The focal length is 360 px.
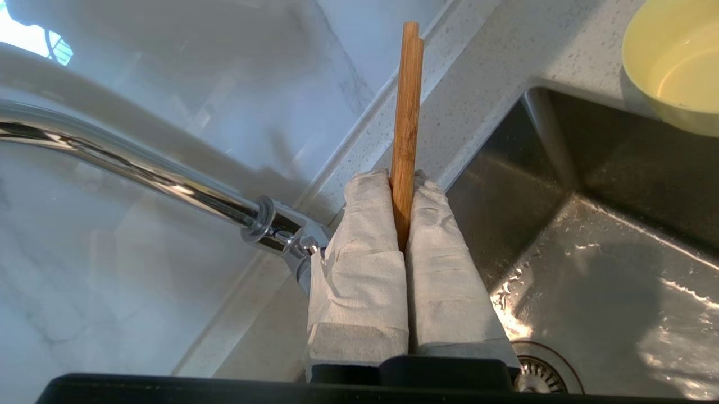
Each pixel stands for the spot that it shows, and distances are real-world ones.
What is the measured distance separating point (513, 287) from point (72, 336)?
0.511 meters

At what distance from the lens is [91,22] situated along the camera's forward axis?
248mm

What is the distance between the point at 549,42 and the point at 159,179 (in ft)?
1.183

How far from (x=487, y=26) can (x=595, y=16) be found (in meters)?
0.106

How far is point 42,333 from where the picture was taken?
1.085ft

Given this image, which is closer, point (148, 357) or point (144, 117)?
point (144, 117)

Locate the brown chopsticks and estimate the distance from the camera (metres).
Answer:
(406, 100), 0.120 metres

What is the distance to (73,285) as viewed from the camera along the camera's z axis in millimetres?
325

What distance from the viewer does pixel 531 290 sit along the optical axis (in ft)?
1.570

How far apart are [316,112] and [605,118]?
263mm

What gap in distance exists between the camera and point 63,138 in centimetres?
21.3

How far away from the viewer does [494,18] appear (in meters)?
0.392

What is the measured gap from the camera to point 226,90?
0.312m

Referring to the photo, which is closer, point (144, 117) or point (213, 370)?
point (144, 117)

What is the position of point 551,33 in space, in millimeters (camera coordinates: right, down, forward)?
(183, -163, 341)

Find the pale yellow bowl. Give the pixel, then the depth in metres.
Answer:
[673,62], 0.258 metres

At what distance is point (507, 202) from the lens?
0.420m

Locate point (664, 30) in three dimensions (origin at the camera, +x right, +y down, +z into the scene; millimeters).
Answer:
(215, -123, 251)
